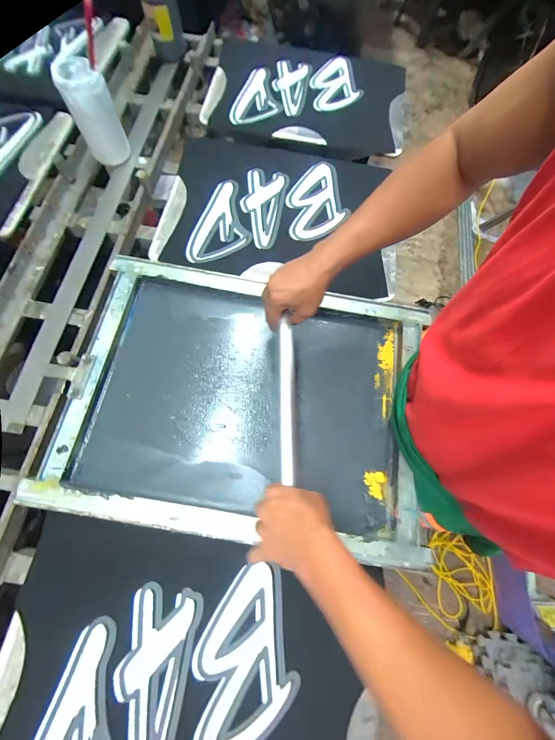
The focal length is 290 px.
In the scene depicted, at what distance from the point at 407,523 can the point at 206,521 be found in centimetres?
33.3

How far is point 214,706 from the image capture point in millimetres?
410

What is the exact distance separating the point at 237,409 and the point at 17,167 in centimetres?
77.9

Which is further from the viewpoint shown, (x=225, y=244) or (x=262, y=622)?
(x=225, y=244)

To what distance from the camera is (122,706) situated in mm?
407

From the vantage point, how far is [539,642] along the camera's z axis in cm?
104.4

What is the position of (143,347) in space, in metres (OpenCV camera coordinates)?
(-0.269, -0.045, 0.575)

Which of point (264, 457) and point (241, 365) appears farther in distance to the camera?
point (241, 365)

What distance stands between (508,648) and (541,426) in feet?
4.837

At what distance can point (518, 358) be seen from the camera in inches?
8.45

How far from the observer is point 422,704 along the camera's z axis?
204mm

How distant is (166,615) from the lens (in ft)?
1.438

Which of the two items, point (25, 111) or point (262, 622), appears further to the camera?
point (25, 111)

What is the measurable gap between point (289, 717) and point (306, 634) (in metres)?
0.102

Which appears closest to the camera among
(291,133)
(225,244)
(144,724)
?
(144,724)

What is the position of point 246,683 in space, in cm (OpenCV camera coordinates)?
(-4.5, 46.7, 42.6)

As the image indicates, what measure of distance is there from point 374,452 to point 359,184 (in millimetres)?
724

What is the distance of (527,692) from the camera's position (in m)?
0.918

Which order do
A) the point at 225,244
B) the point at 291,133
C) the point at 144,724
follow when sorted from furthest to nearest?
1. the point at 291,133
2. the point at 225,244
3. the point at 144,724

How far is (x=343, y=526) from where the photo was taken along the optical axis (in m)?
0.490

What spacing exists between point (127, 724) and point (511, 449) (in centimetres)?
61.5

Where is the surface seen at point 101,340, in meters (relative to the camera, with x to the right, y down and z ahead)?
(-0.334, -0.056, 0.542)

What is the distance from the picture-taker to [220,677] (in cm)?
42.4
